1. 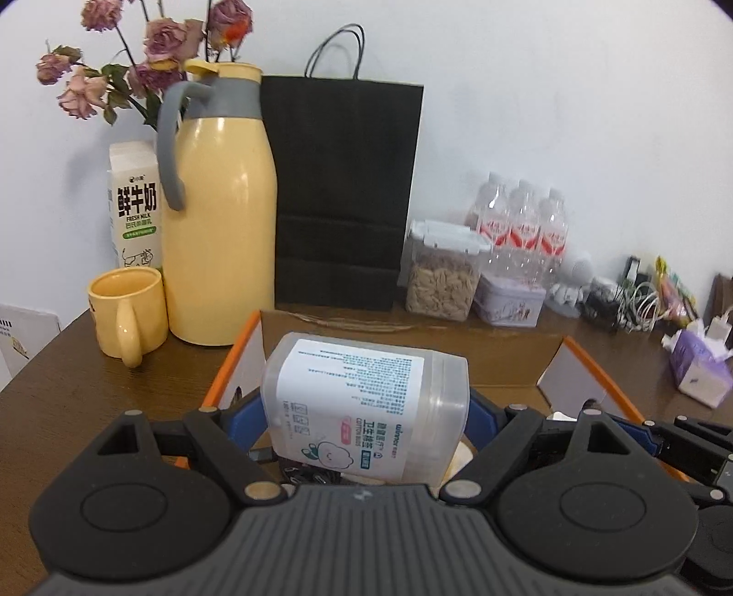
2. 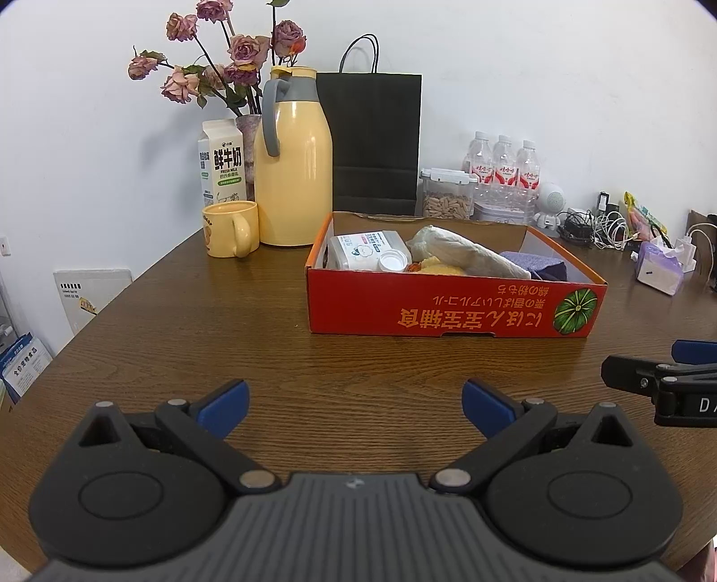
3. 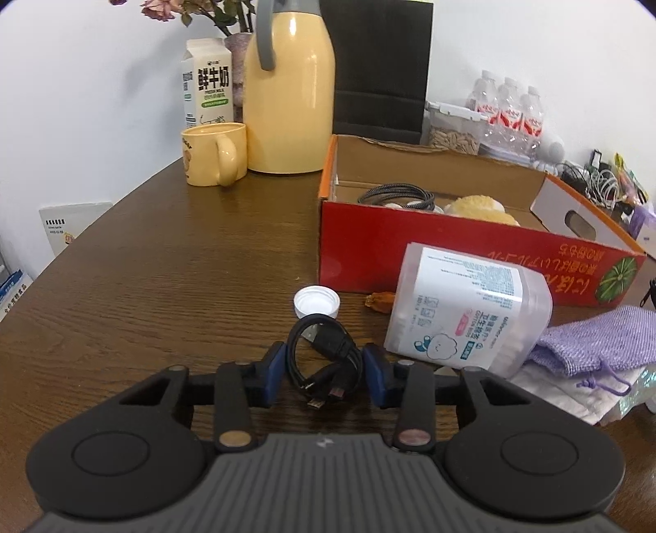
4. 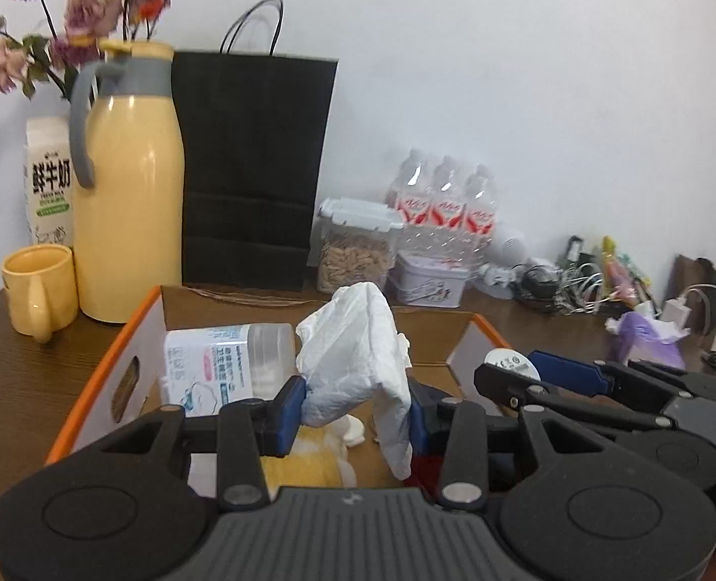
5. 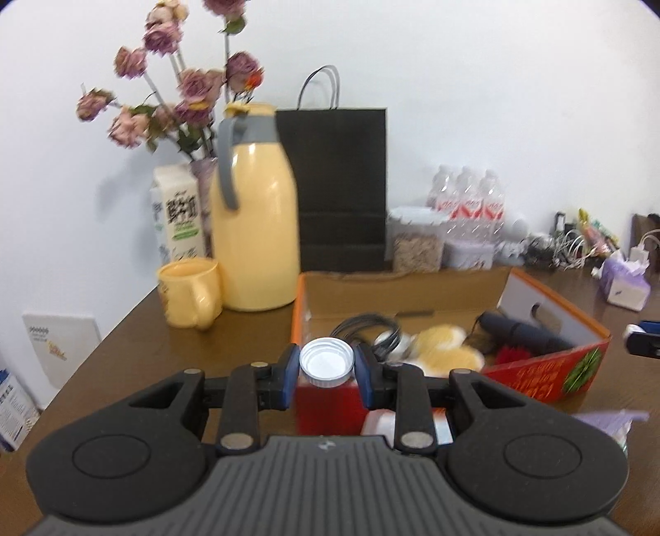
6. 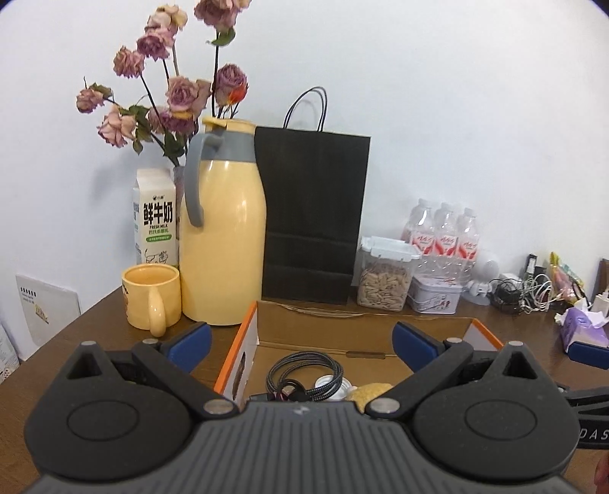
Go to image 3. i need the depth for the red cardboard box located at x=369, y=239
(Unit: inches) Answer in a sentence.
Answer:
It's roughly 7.6 inches from the lens.
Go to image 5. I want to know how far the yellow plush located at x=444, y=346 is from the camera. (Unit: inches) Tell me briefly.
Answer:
Around 10.6 inches.
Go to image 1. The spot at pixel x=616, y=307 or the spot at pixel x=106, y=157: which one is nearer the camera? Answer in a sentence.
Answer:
The spot at pixel x=106, y=157 is closer.
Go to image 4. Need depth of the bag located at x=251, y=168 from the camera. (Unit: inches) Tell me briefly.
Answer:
Maybe 18.6 inches.
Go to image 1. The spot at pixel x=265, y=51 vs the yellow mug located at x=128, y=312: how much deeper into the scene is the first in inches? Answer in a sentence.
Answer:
It's 6.3 inches deeper.
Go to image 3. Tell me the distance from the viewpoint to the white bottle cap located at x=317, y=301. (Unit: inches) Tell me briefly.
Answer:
Roughly 8.0 inches.
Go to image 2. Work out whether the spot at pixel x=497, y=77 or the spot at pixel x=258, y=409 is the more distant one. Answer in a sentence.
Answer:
I'd go with the spot at pixel x=497, y=77.
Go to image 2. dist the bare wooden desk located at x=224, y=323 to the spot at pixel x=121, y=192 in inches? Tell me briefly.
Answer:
About 29.5 inches.
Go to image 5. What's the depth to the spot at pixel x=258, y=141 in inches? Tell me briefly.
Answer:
About 16.3 inches from the camera.
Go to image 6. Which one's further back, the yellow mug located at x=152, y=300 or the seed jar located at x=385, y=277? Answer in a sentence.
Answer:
I think the seed jar.
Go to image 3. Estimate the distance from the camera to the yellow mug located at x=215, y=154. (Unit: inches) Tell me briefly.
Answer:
14.3 inches.
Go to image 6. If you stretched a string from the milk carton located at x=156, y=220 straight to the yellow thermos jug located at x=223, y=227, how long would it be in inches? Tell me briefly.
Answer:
Estimated: 7.0 inches.
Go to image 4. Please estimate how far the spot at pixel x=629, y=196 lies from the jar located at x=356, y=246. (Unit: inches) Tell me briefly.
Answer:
Somewhere around 28.2 inches.
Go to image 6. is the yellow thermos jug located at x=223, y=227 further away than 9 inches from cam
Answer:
Yes
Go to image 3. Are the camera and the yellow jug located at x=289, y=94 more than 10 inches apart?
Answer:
Yes
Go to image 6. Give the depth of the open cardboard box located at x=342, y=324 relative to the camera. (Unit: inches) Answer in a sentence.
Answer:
The camera is 15.0 inches from the open cardboard box located at x=342, y=324.
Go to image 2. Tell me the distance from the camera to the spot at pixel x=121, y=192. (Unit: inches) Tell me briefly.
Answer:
About 29.8 inches from the camera.
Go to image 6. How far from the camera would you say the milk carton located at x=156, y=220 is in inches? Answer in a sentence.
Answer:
I'd say 18.6 inches.
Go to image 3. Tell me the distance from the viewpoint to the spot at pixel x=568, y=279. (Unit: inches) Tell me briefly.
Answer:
7.9 inches.
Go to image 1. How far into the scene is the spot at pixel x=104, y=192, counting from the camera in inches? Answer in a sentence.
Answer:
The depth is 20.3 inches.
